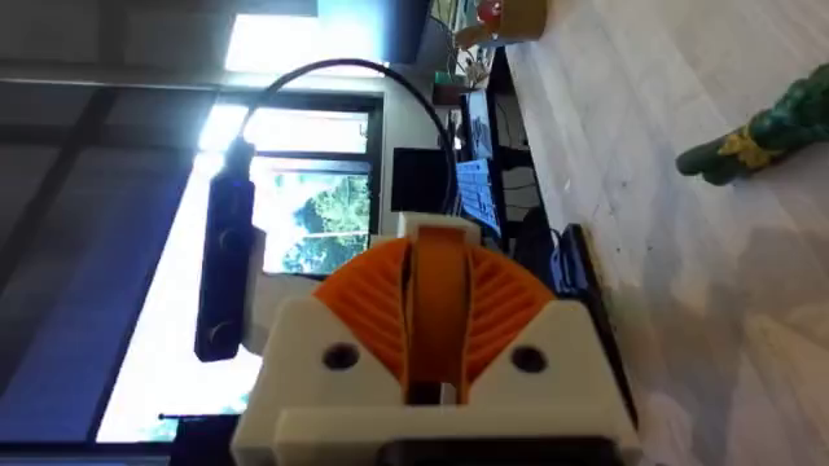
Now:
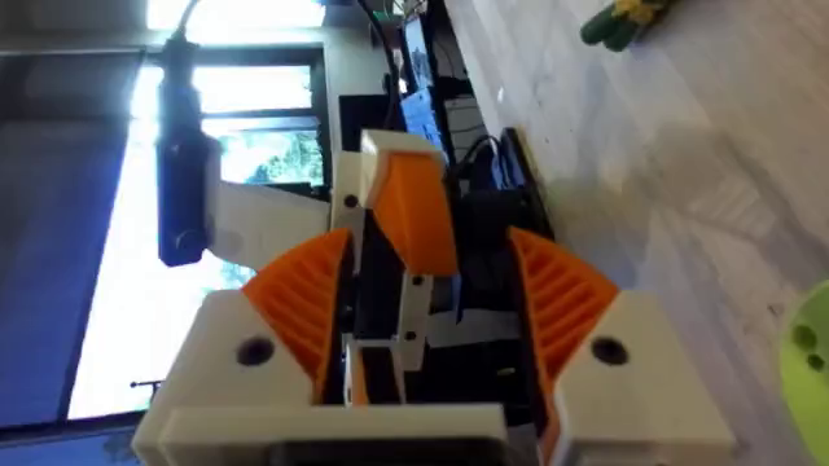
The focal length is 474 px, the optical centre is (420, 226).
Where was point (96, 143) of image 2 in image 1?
[161, 172]
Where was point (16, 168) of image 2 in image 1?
[87, 190]
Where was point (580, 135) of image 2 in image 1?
[661, 256]
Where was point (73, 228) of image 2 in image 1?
[129, 251]
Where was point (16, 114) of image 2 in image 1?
[95, 140]
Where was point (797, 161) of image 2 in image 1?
out of view
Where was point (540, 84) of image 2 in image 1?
[615, 189]
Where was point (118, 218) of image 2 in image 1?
[171, 245]
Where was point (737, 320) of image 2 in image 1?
out of view
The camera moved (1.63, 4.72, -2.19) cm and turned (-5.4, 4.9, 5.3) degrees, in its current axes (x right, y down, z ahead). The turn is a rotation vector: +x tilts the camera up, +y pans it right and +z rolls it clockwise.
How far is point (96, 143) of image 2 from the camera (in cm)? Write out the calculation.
Same point in image 1: (161, 172)
Lens distortion: small
Corrected for the turn = (161, 172) rotated by (5.4, -4.9, -5.3) degrees = (95, 150)
Shift in y = 150 - 143 = 7 px, too small to triangulate
Depth ≈ 269.8 cm
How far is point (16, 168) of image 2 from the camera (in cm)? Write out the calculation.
Same point in image 1: (87, 190)
Lens distortion: small
Corrected for the turn = (87, 190) rotated by (5.4, -4.9, -5.3) degrees = (15, 176)
Shift in y = 176 - 168 = 8 px, too small to triangulate
Depth ≈ 252.2 cm
